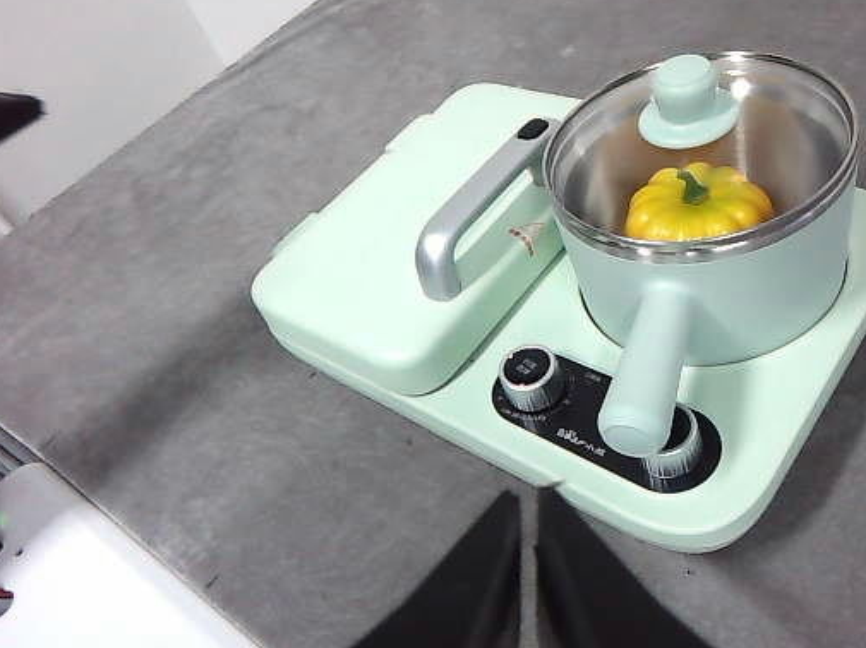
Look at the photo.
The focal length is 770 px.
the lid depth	37.5 cm.
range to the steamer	36.0 cm.
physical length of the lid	15.3 cm.
